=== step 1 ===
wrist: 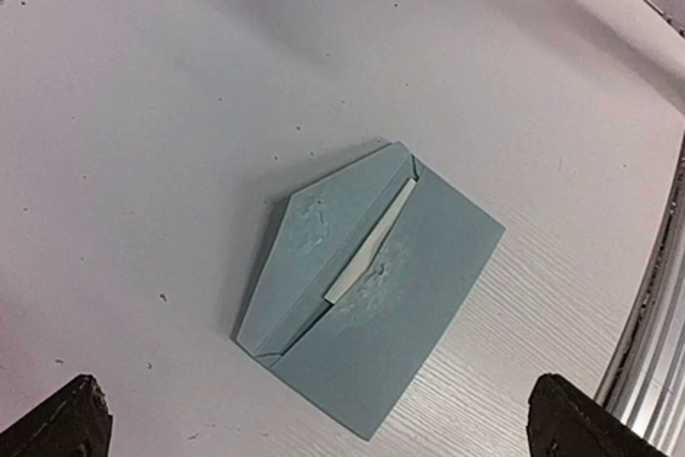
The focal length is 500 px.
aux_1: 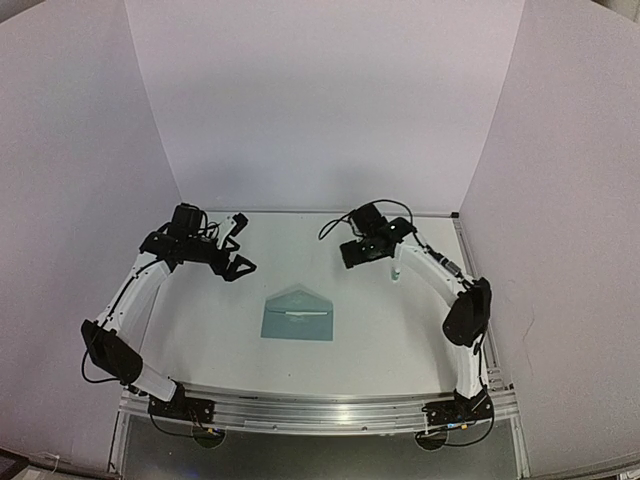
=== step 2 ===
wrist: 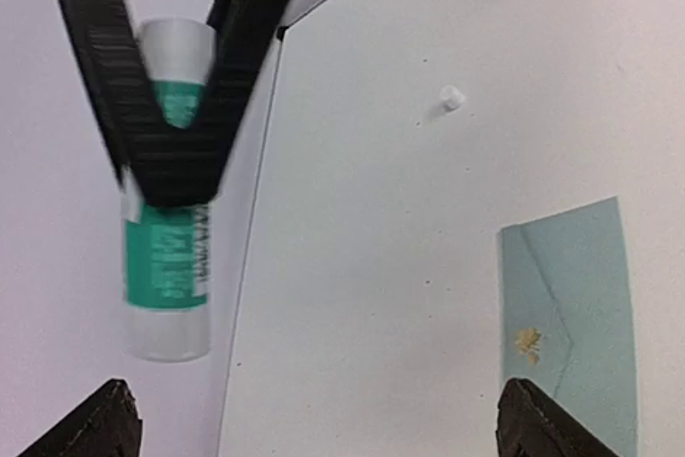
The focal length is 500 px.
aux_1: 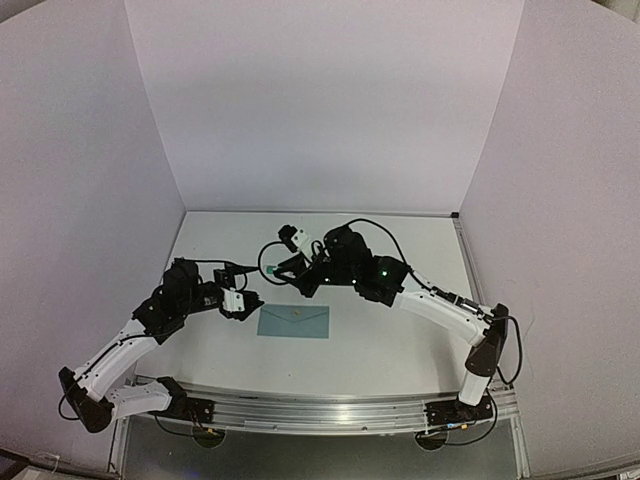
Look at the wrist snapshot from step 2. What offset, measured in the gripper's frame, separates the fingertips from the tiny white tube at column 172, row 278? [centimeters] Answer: 3.0 left / 2.4 up / 1.4 forward
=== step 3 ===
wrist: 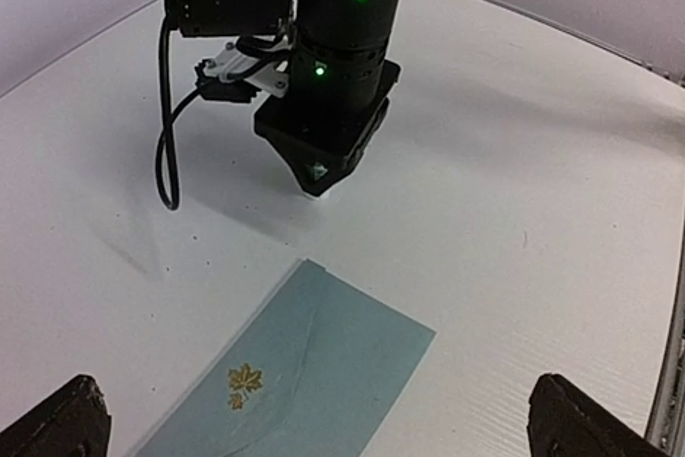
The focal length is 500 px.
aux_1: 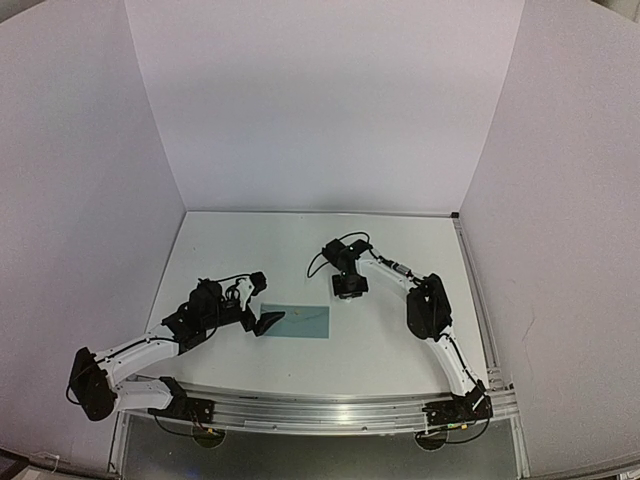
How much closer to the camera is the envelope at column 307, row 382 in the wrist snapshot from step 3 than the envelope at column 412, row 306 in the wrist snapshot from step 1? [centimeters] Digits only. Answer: 8.4
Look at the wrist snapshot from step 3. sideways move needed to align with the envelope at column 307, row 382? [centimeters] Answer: 1.0 left
